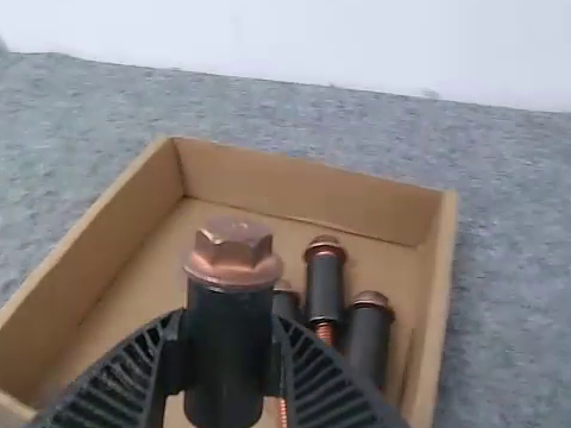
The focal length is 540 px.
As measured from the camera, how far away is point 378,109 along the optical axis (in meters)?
0.370

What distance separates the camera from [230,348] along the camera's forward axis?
11.2 cm

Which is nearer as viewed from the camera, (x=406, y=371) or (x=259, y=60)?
(x=406, y=371)

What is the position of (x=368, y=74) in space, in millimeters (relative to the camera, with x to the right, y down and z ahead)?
(61, -104, 404)

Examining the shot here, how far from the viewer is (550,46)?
0.364m

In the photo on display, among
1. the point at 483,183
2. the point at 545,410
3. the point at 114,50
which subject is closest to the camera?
the point at 545,410

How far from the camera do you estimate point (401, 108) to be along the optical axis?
0.370m

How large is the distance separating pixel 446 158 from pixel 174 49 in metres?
0.230

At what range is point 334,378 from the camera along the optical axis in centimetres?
10.0

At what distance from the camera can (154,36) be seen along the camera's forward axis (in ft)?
1.380

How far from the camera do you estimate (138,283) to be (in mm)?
265

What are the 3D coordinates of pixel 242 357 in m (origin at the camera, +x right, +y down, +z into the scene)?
(-0.009, 0.030, 0.113)

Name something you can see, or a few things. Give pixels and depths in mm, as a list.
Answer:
- cardboard box (71, 299): 241 mm
- upright bolt (231, 256): 107 mm

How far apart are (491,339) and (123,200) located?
18.3 cm

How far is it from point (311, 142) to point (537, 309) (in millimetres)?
159

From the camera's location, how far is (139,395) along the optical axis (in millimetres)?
94

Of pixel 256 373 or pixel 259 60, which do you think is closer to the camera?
pixel 256 373

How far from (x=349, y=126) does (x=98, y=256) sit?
0.605ft
